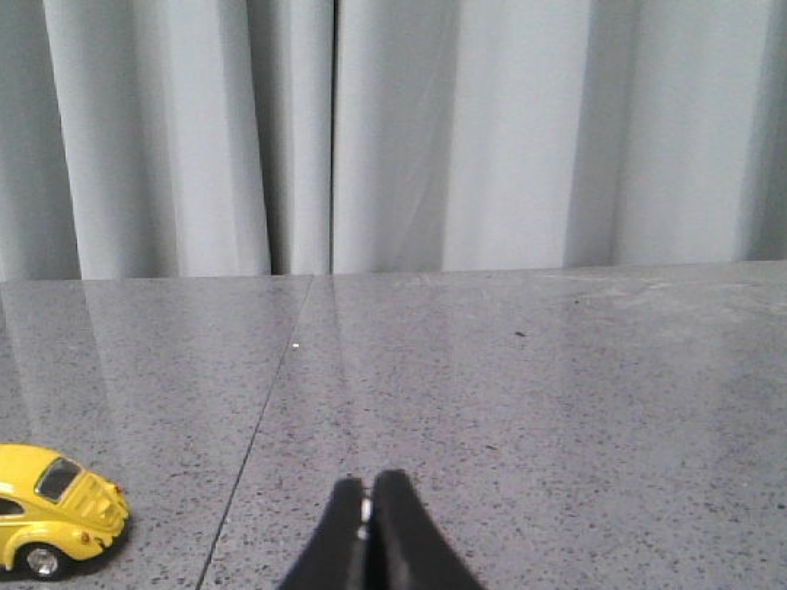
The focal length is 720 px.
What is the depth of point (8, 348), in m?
0.530
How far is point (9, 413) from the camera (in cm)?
42.5
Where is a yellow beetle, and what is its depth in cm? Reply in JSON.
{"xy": [9, 506], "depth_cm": 27.4}
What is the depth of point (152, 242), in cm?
73.9
